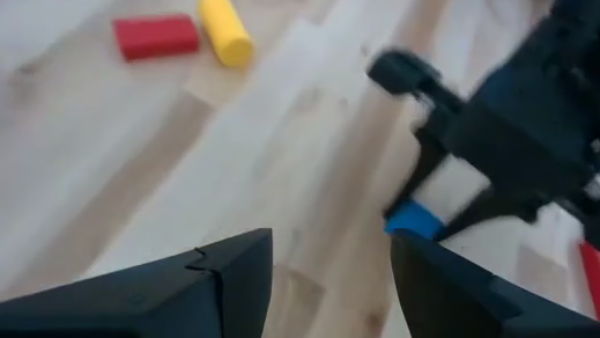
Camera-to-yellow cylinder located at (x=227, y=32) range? approx. 29.4 centimetres
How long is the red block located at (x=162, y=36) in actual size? approx. 6.0 centimetres
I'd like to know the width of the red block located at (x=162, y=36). approx. 3.1 centimetres
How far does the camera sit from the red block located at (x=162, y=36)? approx. 29.1 centimetres
